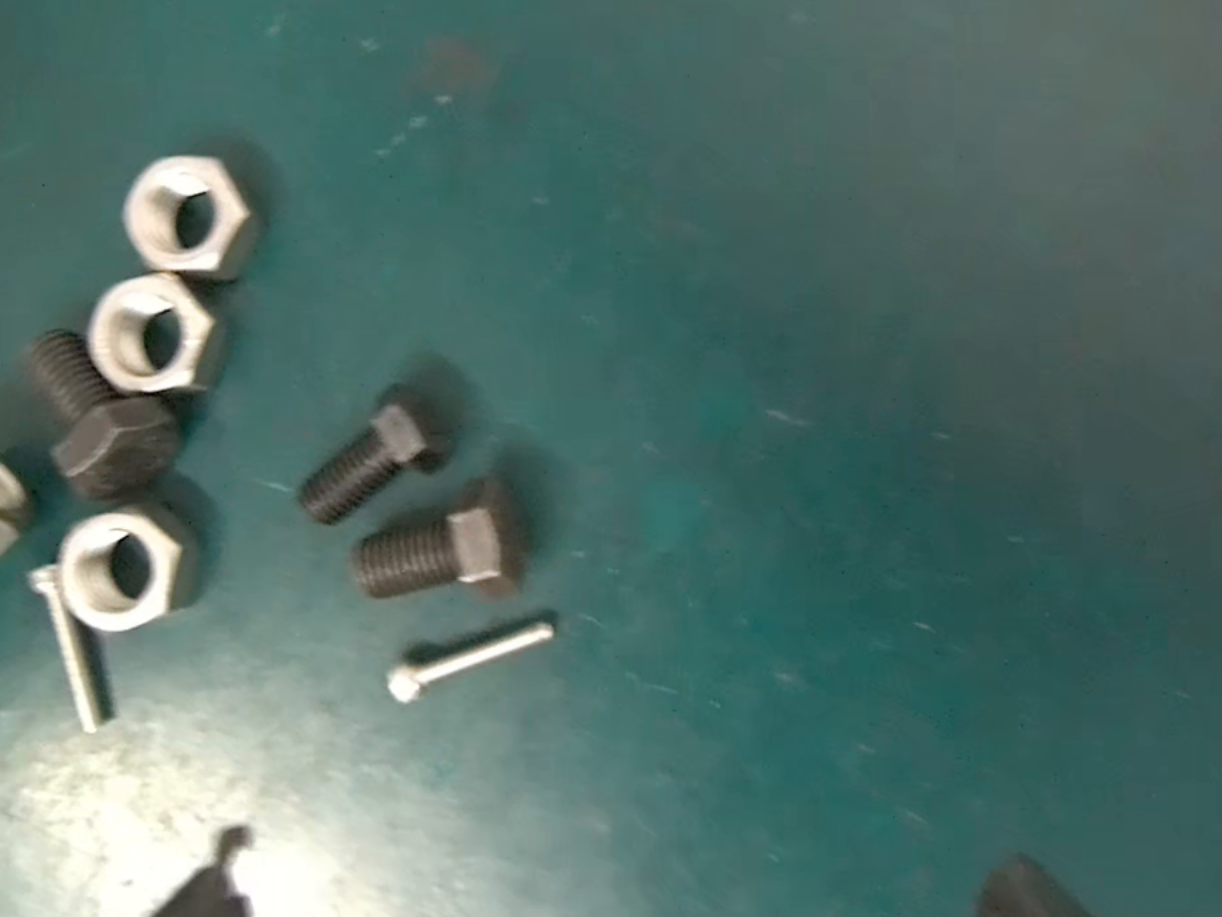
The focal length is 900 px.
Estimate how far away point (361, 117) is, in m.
0.21
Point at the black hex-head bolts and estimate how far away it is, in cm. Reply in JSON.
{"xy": [439, 541], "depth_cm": 18.8}
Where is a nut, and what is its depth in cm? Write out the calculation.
Position in the image: (151, 335)
Edges: (87, 337), (219, 330)
Apparent size = √((219 - 87)² + (337 - 330)²) = 132 px
Physical size ≈ 2.8 cm
Depth = focal length · physical size / apparent size = 900 · 2.8 / 132 = 19.1 cm
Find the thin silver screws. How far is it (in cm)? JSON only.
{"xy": [479, 657], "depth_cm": 20.1}
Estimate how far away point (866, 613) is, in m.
0.20
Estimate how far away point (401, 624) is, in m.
0.20
